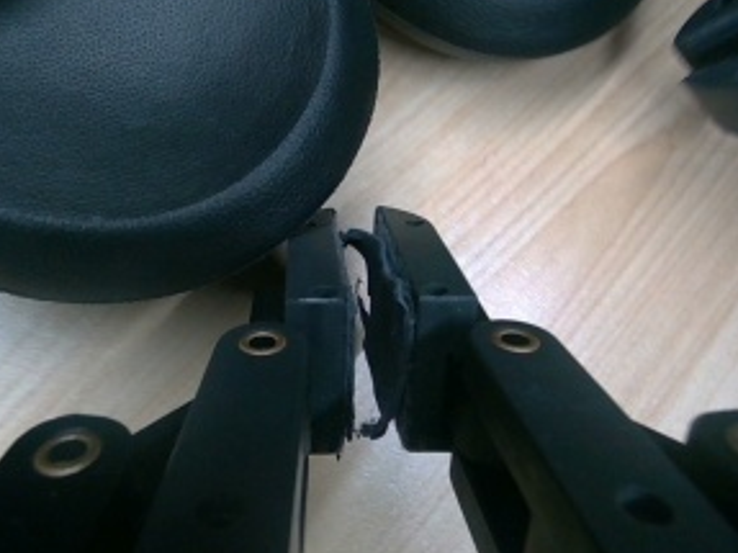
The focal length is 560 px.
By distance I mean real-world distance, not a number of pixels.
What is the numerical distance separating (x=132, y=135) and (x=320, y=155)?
0.093 feet

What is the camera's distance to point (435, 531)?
0.114 m

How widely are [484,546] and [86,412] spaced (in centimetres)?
7.3

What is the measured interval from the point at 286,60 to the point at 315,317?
42 mm

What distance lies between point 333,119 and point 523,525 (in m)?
0.064

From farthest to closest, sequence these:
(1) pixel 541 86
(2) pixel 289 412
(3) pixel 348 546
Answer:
(1) pixel 541 86, (3) pixel 348 546, (2) pixel 289 412

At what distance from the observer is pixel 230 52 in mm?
86

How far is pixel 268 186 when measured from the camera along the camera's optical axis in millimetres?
82

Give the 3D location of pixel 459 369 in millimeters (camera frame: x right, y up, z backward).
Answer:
(12, -13, -79)

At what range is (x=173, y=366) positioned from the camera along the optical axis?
4.16 inches

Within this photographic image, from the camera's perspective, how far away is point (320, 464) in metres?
0.110

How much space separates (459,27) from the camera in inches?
4.48

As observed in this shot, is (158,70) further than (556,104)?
No

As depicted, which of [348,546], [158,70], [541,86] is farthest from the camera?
[541,86]

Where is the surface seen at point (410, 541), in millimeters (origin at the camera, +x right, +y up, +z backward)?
(8, -53, -112)

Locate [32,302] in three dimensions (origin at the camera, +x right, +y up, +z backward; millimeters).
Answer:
(-64, -5, -100)

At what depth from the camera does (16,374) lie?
3.86 inches

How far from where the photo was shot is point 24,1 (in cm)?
7.6

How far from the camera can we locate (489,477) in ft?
0.246

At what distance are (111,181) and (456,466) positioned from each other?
65 mm

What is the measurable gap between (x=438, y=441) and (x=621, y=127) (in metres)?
0.098

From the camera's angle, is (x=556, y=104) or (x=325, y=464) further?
(x=556, y=104)

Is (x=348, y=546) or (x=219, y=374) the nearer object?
(x=219, y=374)
